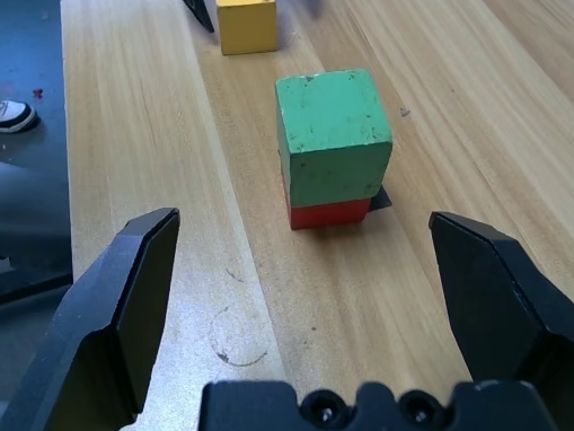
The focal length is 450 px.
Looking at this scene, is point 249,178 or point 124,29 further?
point 124,29

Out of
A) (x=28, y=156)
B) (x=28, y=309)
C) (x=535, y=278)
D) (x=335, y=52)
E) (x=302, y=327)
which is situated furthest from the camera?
(x=28, y=156)

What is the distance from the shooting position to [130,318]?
8.5 centimetres

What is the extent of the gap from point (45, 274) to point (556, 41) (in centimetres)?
98.7

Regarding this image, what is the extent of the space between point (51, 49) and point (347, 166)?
156.2 centimetres

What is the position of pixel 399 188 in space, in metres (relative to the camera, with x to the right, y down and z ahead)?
(0.062, -0.015, 0.249)

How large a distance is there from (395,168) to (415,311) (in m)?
0.084

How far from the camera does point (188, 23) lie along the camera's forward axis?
321mm

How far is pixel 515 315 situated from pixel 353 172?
10.1 centimetres

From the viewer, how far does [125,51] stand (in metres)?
0.306

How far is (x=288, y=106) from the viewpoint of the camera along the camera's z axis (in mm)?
175

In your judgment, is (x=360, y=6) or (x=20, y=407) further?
(x=360, y=6)

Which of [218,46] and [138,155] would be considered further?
[218,46]

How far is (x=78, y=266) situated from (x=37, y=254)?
0.292 m

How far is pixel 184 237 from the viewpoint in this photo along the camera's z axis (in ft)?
0.767

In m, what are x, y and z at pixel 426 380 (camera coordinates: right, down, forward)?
(0.061, 0.072, 0.198)

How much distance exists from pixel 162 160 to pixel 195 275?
77mm

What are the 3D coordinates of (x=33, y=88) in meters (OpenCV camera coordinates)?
(-0.784, -0.393, 1.319)

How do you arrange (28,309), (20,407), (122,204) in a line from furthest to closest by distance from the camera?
(28,309), (122,204), (20,407)

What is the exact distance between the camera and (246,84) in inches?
11.44

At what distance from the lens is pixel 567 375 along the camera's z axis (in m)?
0.081

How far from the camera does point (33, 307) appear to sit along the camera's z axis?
0.978 m

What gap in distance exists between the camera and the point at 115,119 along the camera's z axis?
27.4 centimetres
